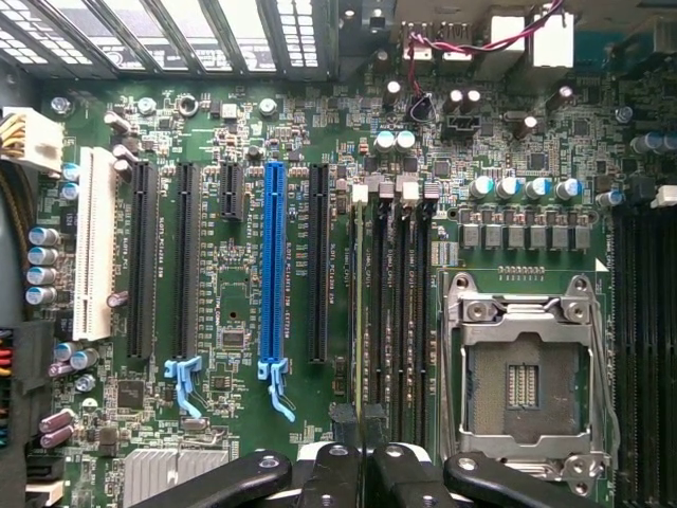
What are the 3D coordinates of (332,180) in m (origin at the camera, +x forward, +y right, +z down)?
(0.200, -0.002, -0.038)

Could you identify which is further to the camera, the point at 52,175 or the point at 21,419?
the point at 52,175

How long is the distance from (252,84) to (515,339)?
0.173m

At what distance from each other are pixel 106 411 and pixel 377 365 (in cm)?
13.0

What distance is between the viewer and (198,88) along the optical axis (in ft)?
0.663

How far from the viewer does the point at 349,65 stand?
20.2 centimetres

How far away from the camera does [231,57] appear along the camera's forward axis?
0.601 ft

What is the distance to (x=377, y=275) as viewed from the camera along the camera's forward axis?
0.646 feet

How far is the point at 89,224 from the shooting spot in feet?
0.612

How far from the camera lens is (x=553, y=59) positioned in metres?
0.172

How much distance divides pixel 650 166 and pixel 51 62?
11.30 inches

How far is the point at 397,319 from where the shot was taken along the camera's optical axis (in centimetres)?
19.6

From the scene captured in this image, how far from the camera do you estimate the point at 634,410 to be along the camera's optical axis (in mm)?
192

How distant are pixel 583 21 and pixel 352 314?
6.53 inches

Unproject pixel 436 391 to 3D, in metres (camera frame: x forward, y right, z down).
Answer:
(0.195, 0.046, 0.062)

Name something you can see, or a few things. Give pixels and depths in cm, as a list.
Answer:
- board (242, 275): 19.9 cm
- bare CPU socket (523, 370): 19.3 cm
